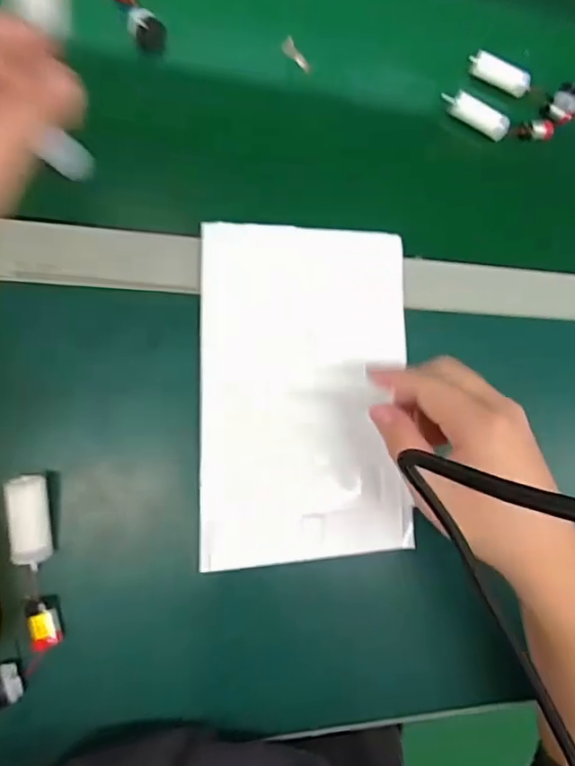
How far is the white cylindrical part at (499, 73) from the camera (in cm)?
49.3
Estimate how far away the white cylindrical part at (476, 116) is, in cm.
48.6
